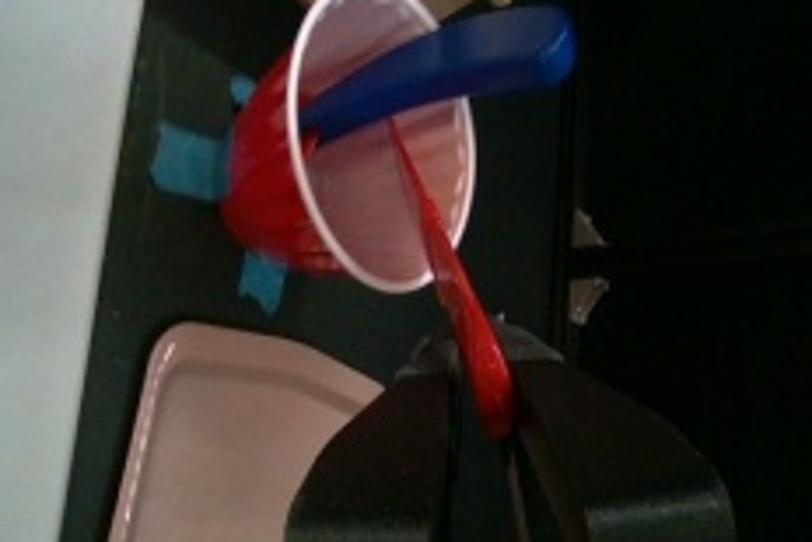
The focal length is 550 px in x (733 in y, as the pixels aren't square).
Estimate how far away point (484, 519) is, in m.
0.403
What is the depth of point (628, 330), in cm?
44.3
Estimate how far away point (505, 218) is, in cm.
43.7
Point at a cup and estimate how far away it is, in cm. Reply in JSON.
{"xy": [341, 208], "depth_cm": 28.4}
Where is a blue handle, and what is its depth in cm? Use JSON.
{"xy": [519, 47], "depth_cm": 22.2}
